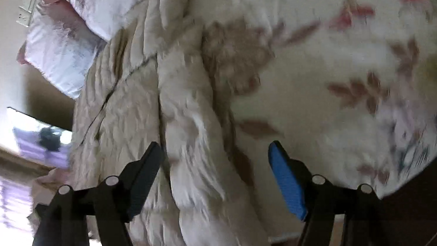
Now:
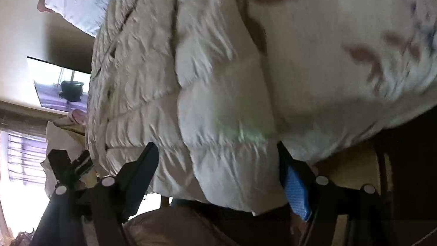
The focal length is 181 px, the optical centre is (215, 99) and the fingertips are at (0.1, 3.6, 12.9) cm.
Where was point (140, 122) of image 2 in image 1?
[142, 226]
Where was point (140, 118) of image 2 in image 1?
[142, 223]
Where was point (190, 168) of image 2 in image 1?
out of view
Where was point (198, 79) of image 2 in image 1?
[197, 211]
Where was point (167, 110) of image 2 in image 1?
[167, 225]
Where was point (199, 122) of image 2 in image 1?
[204, 242]
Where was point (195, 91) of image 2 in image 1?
[195, 220]
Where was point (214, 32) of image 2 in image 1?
[206, 178]
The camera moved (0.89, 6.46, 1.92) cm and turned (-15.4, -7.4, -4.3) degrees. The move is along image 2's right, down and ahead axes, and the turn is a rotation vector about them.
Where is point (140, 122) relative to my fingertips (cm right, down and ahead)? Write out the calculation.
In image 1: (142, 226)
Lens distortion: too large to triangulate
Depth by eye ≈ 18.0 cm
Right of the camera ≈ -8.1 cm
Down from the camera ≈ 2.5 cm
Offset = (right, down, depth) - fingertips = (-8.1, 2.5, 18.0) - (0.1, 3.6, 12.9) = (-8.2, -1.1, 5.1) cm
Between the fingers? no
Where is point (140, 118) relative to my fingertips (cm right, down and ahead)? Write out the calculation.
In image 1: (142, 223)
Lens distortion: too large to triangulate
Depth by eye ≈ 18.1 cm
Right of the camera ≈ -8.0 cm
Down from the camera ≈ 2.0 cm
Offset = (right, down, depth) - fingertips = (-8.0, 2.0, 18.1) - (0.1, 3.6, 12.9) = (-8.1, -1.6, 5.2) cm
Between the fingers? no
